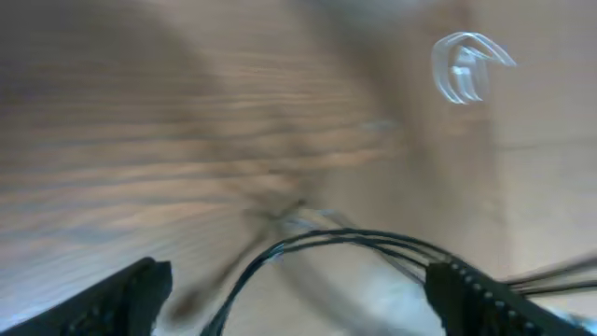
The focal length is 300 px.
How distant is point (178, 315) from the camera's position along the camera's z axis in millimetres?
215

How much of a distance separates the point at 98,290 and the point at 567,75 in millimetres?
861

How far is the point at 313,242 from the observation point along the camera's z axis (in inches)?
12.21

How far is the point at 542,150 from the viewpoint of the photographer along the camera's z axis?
2.266 ft

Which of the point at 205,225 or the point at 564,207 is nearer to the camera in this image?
the point at 205,225

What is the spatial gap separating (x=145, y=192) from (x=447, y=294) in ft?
0.632

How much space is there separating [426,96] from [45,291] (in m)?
0.539

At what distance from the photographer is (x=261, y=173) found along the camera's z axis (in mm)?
275

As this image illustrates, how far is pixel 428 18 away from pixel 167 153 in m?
0.549

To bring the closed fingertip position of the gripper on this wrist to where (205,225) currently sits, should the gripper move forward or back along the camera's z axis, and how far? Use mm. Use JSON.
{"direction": "forward", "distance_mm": 140}

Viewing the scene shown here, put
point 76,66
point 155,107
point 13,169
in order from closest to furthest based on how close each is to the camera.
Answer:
point 13,169
point 76,66
point 155,107

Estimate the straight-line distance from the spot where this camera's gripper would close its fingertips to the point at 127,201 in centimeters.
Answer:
15.5

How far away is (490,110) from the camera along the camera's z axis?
75.2 centimetres

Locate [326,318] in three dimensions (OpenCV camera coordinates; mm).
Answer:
(26, 155, 311)

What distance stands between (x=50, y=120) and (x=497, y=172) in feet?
2.856

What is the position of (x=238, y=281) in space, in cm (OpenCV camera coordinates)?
(-5.1, 9.3, 24.9)

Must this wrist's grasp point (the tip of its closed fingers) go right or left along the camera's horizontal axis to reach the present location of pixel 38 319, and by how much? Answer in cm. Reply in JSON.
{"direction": "left", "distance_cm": 5.0}

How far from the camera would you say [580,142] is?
64.0cm

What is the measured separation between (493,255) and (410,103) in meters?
0.451

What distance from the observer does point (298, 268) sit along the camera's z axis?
29.2 centimetres

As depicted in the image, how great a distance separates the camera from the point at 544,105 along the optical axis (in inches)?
26.45

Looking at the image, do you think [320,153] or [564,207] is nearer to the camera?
[320,153]

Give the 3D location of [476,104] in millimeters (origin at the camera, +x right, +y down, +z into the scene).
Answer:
(407, -149, 698)

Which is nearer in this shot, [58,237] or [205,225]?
[58,237]

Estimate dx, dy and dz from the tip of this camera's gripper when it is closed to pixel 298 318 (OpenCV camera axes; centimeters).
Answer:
(-0.1, 10.9, 19.2)

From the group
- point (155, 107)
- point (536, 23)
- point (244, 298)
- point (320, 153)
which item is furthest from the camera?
point (536, 23)

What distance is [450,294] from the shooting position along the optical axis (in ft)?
0.286
